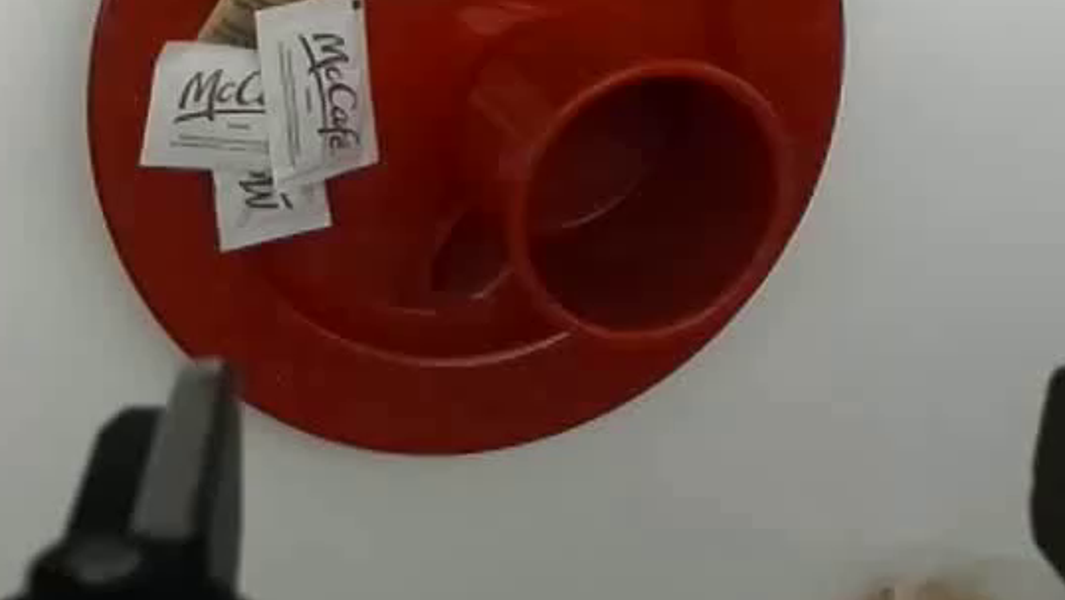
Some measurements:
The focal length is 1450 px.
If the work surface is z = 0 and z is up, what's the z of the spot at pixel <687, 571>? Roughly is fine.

0.00 meters

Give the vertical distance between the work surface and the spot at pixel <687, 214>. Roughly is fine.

0.03 meters

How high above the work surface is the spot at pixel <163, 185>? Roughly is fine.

0.02 meters

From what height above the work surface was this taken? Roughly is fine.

0.48 meters

